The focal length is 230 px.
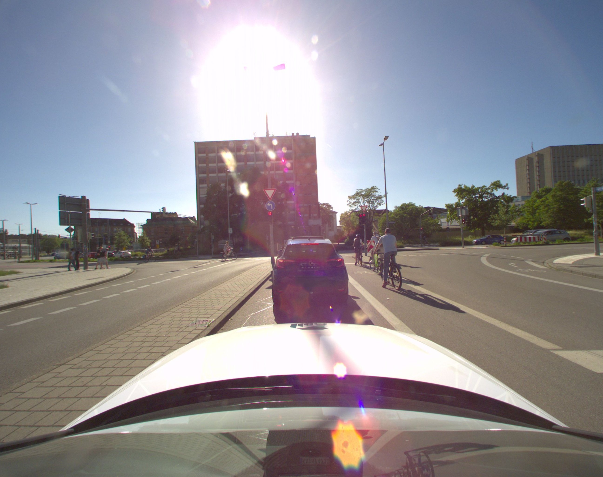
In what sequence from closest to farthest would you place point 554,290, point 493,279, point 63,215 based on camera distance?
point 554,290 < point 493,279 < point 63,215

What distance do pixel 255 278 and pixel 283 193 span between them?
4912 cm

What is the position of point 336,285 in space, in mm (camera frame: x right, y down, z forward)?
(664, 1041, 4932)

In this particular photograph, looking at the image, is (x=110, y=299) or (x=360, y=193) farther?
(x=360, y=193)

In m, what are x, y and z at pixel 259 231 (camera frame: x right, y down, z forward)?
(-10.38, -1.29, 51.09)

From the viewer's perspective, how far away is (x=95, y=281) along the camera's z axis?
10555 mm

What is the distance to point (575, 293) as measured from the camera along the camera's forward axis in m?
5.76

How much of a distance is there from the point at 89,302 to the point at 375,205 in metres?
71.5

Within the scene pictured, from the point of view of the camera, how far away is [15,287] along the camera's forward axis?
10.8 metres

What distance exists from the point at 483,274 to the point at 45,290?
1713 cm

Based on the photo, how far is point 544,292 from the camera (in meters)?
5.90

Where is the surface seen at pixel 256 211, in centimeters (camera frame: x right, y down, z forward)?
(-1106, -574, 5043)

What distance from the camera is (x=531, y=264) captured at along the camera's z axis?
1087cm

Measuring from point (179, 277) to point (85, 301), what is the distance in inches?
159

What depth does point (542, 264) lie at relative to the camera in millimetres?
10562

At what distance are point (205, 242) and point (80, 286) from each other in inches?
2427

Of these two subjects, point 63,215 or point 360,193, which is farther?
point 360,193

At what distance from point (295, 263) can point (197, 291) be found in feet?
12.5

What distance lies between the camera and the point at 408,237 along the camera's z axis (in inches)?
2125

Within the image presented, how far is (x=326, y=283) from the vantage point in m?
4.97

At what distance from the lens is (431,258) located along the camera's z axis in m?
14.5

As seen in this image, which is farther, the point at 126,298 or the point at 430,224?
the point at 430,224

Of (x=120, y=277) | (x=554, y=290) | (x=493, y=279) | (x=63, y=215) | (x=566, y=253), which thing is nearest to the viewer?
(x=554, y=290)
